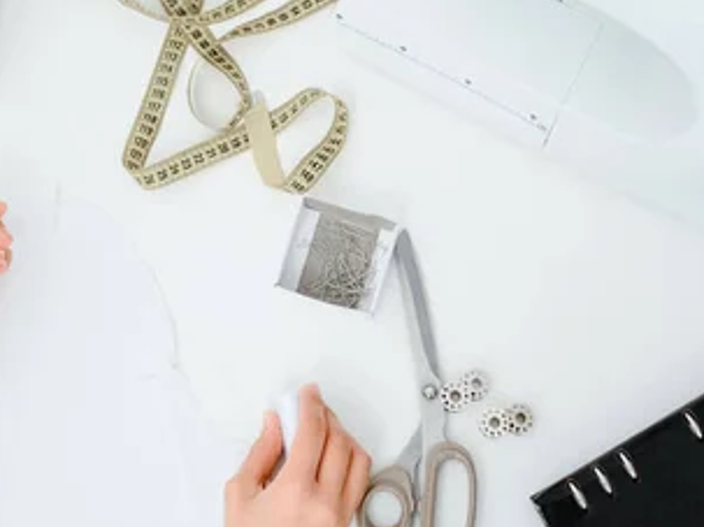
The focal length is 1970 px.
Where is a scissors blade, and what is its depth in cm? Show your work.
Position in the image: (424, 347)
Edges: (405, 230), (419, 479)
Apparent size = √((419 - 405)² + (479 - 230)²) = 249 px
True size ≈ 15.0 cm
Distance = focal length · true size / apparent size = 1970 · 15.0 / 249 = 118.7 cm
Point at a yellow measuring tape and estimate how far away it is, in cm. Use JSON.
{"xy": [212, 45], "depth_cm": 126.5}
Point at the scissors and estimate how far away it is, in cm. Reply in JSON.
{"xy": [419, 449], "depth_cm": 117.8}
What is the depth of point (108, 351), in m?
1.211
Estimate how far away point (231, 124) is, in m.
1.252
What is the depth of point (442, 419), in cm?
118.2
